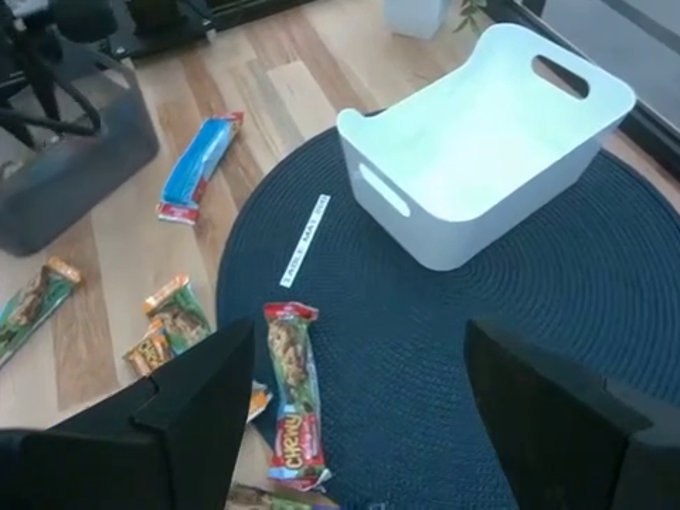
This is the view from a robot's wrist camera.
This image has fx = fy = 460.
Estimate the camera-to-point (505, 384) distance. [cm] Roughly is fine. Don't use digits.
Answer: Nine centimetres
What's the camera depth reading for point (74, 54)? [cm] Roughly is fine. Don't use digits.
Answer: Forty-one centimetres
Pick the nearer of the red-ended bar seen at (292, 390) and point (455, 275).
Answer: The red-ended bar seen at (292, 390)
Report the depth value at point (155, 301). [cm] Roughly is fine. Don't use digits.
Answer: Thirty-seven centimetres
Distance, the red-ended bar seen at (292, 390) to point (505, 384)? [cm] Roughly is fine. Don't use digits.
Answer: Twenty-four centimetres
